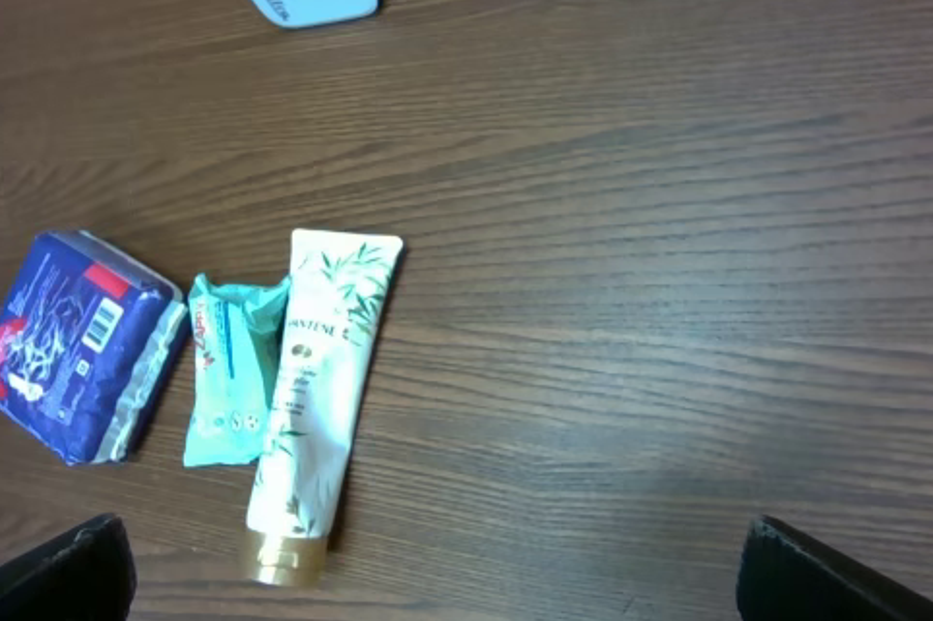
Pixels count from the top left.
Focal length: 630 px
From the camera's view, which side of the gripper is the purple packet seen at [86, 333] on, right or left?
left
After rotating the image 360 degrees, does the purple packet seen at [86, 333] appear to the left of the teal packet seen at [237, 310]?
yes
